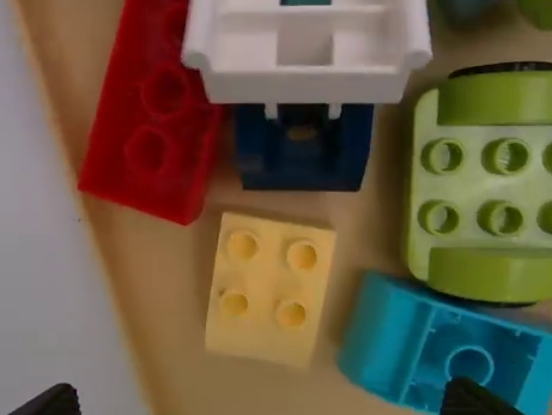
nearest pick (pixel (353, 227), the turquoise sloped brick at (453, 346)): The turquoise sloped brick at (453, 346).
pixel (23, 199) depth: 0.15 m.
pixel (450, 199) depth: 0.12 m.
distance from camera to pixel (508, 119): 0.11 m.
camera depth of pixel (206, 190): 0.14 m.
